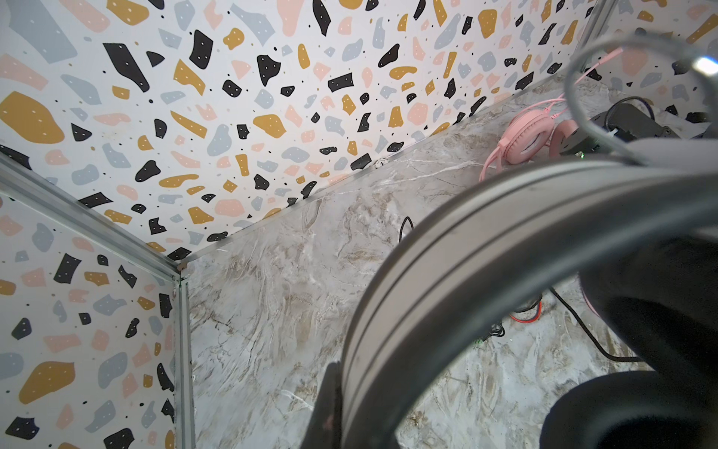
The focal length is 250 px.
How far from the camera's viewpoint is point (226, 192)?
55.2 cm

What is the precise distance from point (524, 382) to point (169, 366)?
0.640 metres

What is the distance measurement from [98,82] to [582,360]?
77.8 centimetres

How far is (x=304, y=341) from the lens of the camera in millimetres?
449

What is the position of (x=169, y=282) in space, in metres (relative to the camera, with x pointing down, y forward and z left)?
(0.102, 0.600, 0.439)

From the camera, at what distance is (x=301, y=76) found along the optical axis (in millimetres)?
459

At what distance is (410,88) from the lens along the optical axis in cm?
56.7

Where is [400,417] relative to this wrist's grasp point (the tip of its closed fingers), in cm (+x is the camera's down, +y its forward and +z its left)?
(-1.2, -3.7, -1.1)

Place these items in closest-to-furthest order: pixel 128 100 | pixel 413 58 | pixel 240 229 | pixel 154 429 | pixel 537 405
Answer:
pixel 537 405 < pixel 128 100 < pixel 154 429 < pixel 413 58 < pixel 240 229

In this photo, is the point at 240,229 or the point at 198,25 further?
the point at 240,229

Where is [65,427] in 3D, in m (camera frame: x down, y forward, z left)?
(0.229, 0.324, 0.373)

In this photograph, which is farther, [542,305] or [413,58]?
[413,58]

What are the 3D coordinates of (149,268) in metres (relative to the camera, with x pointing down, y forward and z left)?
(0.066, 0.560, 0.454)

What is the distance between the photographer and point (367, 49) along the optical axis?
0.475 meters

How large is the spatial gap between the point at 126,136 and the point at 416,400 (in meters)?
0.551

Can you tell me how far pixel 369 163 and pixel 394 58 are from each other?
0.227m

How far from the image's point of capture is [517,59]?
634 millimetres

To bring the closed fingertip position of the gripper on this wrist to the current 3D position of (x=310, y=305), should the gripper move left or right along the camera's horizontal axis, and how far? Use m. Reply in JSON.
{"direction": "left", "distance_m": 0.082}

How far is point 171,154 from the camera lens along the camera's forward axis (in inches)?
17.90

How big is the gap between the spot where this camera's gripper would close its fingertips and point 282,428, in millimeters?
387

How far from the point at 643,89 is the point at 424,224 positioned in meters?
0.945

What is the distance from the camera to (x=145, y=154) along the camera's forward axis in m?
0.437

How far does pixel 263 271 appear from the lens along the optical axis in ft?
1.775

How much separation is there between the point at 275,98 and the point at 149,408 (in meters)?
0.556

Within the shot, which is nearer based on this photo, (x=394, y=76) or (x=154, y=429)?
(x=154, y=429)

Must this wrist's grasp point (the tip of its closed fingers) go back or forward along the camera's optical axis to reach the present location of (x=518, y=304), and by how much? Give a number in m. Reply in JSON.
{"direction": "back", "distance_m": 0.043}

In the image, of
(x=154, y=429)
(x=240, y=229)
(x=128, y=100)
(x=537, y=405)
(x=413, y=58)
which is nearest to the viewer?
(x=537, y=405)
